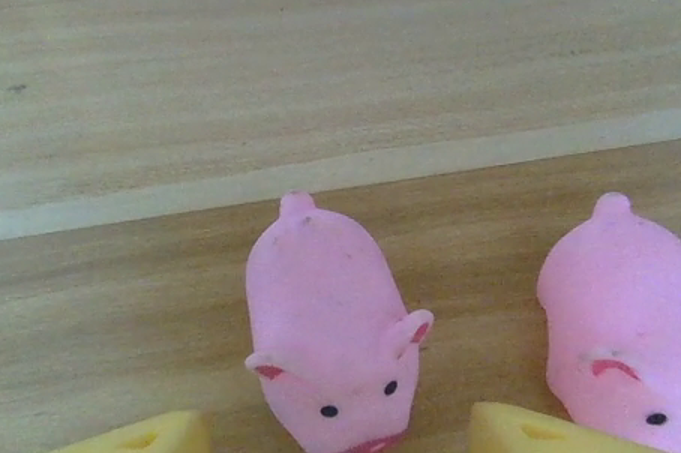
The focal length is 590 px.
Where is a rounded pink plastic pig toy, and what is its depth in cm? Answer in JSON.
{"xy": [330, 341], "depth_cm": 9.8}
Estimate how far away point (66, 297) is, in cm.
13.1
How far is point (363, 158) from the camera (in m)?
0.149
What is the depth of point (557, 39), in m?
0.170
